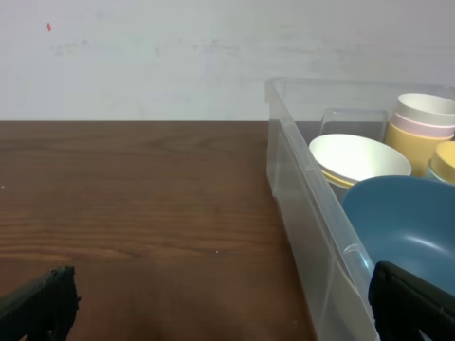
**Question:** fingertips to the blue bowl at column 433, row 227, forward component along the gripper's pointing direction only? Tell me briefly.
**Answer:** Around 6.3 inches to go.

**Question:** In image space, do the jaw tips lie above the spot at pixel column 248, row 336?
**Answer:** Yes.

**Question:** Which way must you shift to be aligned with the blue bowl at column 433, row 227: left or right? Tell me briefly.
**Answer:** Going by the photo, right.

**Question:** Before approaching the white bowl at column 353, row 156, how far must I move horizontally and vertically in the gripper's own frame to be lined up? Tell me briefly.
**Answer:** The gripper should go 6.9 inches right and 3.4 inches down.

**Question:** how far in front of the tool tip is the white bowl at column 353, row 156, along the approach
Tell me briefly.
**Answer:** Approx. 11.6 inches.

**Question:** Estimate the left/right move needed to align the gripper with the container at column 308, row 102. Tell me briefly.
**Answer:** I'd say 5.0 inches right.

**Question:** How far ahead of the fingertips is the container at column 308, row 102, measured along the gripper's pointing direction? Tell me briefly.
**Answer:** 14.0 inches in the pointing direction.

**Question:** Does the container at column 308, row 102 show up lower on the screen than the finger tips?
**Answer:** No.

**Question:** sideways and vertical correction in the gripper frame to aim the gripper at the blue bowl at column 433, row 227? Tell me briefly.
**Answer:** Go 7.9 inches right and 3.9 inches down.

